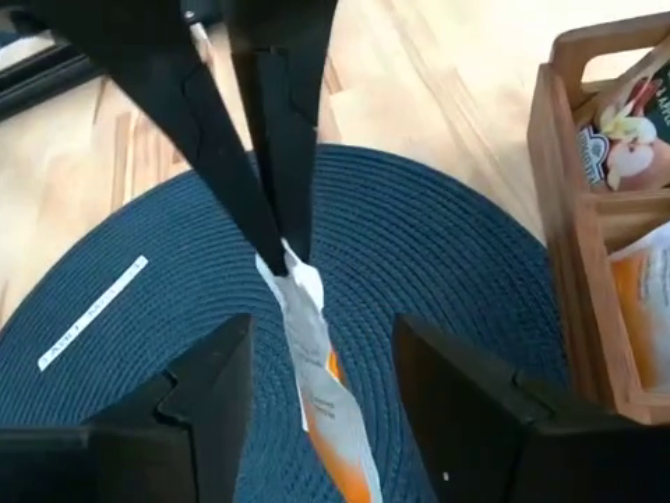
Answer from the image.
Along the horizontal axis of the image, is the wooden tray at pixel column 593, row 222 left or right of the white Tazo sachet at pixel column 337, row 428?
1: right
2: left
1: right
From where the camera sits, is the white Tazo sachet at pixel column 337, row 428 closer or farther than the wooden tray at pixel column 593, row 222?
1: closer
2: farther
1: closer
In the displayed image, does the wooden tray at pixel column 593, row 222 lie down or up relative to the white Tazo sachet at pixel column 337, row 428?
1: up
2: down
1: up
